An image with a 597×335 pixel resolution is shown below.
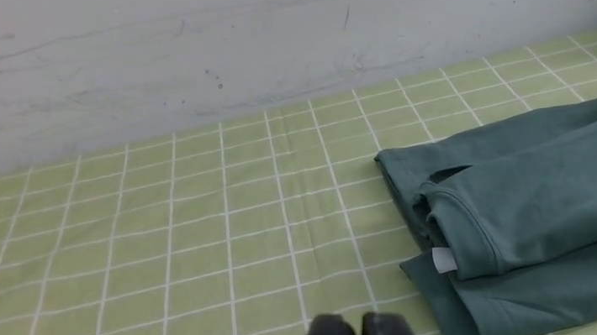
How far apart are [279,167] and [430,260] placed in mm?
227

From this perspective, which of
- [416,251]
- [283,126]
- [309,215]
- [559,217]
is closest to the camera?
[559,217]

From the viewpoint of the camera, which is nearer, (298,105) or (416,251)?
(416,251)

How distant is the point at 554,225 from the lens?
48.1cm

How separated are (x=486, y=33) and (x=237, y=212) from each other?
0.351 m

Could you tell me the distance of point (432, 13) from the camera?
785 mm

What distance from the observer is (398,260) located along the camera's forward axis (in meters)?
0.544

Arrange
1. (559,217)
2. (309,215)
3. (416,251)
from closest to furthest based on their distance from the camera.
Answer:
(559,217) < (416,251) < (309,215)

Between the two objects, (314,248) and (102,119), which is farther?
(102,119)

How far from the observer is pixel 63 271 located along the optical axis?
62.0 centimetres

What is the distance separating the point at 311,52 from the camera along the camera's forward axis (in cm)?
79.2

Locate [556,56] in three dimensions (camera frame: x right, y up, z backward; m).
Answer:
(0.268, 0.116, -0.778)

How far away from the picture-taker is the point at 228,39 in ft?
2.534

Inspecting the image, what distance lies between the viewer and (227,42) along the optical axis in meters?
0.774

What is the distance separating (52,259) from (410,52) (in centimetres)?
41.4

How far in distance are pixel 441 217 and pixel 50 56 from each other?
1.481ft

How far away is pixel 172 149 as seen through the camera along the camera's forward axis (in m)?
0.776

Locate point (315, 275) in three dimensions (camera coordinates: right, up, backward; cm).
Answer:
(1.3, -7.9, -54.9)

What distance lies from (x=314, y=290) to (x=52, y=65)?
389 millimetres

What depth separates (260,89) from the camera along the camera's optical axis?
0.806 m

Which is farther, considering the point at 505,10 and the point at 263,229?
the point at 505,10

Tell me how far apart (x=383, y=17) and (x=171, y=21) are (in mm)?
214

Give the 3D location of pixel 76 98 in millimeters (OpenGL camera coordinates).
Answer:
(-224, 70, -786)
